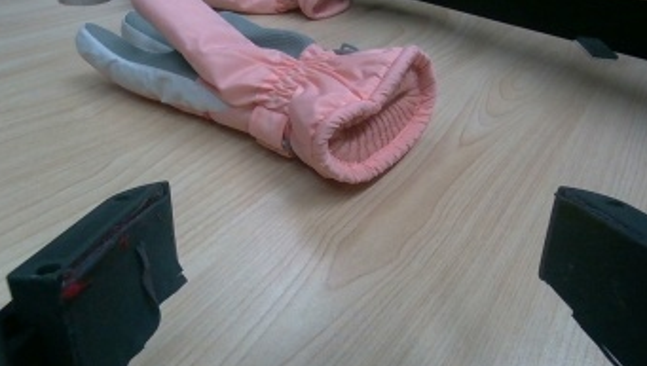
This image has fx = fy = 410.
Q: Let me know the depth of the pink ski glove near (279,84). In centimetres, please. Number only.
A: 20.4
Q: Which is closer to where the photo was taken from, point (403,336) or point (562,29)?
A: point (403,336)
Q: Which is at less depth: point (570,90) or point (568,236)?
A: point (568,236)
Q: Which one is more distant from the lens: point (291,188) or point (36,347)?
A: point (291,188)
